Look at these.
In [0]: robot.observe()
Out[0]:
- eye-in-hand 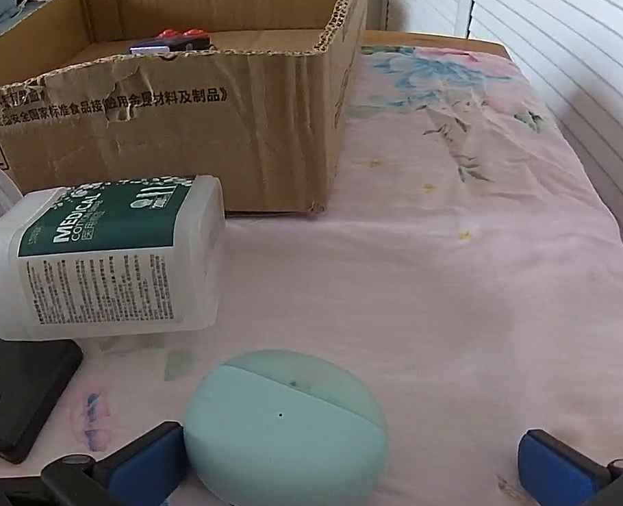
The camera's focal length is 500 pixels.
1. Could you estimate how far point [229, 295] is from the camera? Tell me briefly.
Approximately 19.4 cm.
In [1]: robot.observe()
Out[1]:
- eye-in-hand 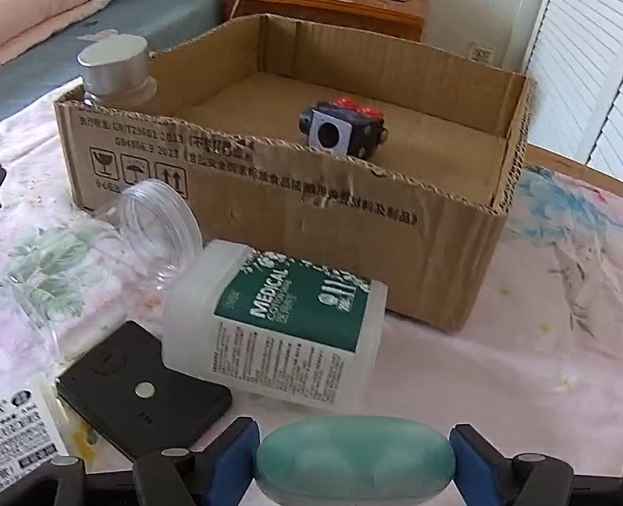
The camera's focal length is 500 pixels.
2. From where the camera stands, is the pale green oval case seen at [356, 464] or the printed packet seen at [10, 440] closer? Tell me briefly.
The pale green oval case, I think.
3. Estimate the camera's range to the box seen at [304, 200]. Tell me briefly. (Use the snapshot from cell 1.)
23.5 cm or so.
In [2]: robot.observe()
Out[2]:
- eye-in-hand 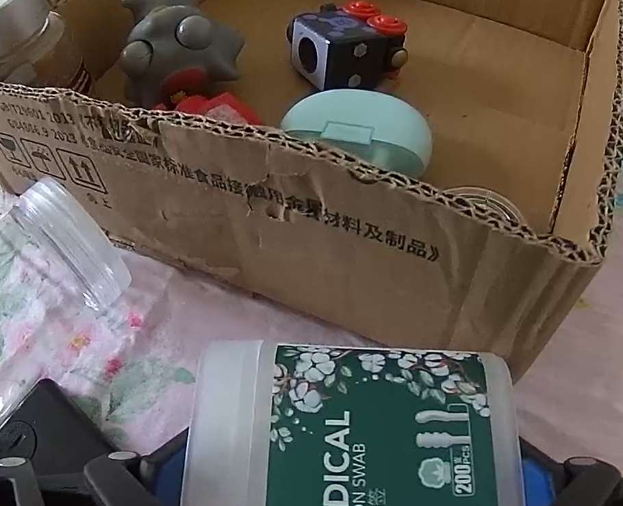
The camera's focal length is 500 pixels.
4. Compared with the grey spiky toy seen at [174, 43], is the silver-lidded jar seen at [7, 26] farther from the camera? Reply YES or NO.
NO
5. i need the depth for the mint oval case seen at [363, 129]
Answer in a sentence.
The depth is 18.5 cm.
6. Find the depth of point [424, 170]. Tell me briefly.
19.9 cm or so.
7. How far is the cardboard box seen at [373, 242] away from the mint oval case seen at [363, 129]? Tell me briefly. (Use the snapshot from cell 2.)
Straight line: 7.2 cm.
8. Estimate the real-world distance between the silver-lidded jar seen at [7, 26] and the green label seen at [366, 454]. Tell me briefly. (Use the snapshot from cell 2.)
Close to 18.8 cm.
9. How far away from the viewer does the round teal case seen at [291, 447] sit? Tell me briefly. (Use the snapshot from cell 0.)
Somewhere near 10.9 cm.
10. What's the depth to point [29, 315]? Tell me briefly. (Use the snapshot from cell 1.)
24.0 cm or so.
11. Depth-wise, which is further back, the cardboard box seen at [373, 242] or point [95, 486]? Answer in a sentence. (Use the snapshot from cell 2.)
I think the cardboard box seen at [373, 242].
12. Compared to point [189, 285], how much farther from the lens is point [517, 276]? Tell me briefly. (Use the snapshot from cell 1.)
Roughly 10.0 cm farther from the camera.
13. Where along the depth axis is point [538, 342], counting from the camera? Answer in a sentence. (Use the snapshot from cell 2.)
It's 12.7 cm away.
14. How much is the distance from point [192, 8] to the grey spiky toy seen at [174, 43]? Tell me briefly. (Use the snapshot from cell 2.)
About 2.2 cm apart.
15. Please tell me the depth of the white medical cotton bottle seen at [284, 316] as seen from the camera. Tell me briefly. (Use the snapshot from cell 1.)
Roughly 18.8 cm.
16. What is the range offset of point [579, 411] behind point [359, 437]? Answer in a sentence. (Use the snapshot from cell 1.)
I'd say 9.8 cm.
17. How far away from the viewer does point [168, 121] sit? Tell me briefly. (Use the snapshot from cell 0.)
Somewhere near 19.4 cm.
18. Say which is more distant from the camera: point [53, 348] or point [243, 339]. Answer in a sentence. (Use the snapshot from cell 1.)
Point [53, 348] is further away.
